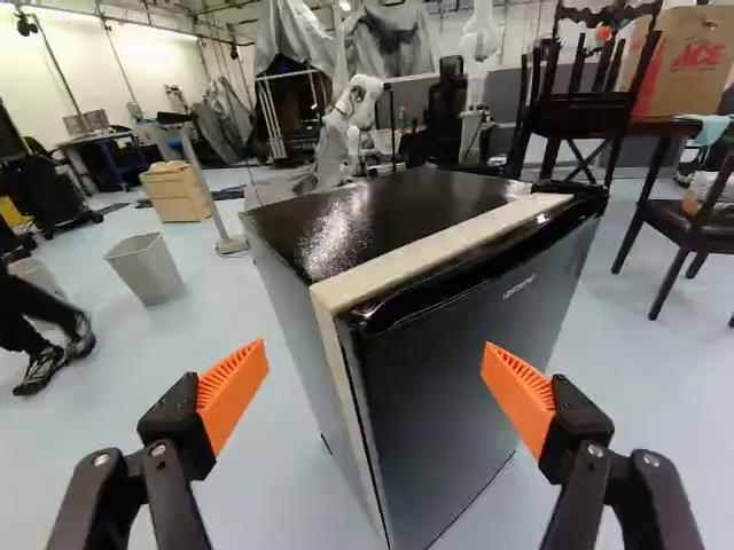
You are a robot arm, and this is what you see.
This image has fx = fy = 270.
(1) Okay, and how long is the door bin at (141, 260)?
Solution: about 412 millimeters
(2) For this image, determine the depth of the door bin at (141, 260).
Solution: about 1484 millimeters
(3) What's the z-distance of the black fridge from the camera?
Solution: about 277 millimeters
